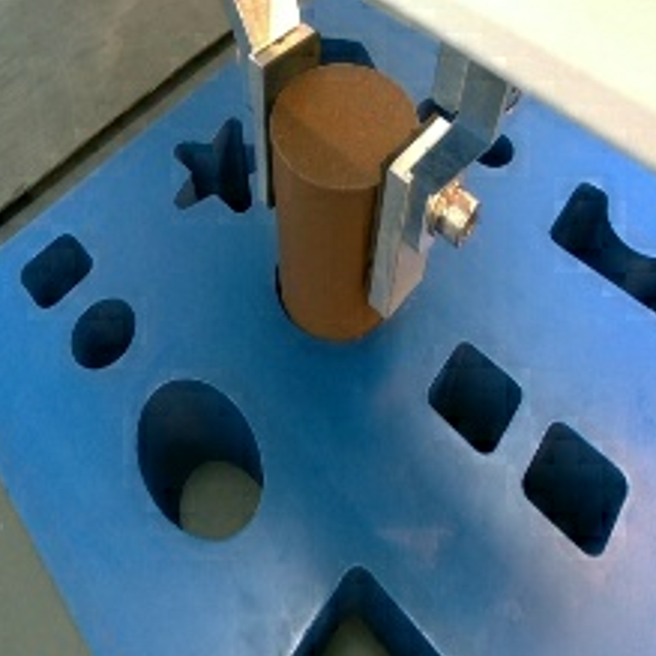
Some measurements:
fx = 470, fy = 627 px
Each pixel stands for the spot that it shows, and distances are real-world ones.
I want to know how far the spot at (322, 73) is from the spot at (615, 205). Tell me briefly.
About 123mm.
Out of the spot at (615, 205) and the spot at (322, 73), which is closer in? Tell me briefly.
The spot at (322, 73) is nearer the lens.
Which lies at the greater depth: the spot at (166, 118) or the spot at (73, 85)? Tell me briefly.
It's the spot at (73, 85).
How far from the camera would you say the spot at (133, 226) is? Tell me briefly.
Approximately 184mm.
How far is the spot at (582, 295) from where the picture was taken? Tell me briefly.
167mm from the camera.
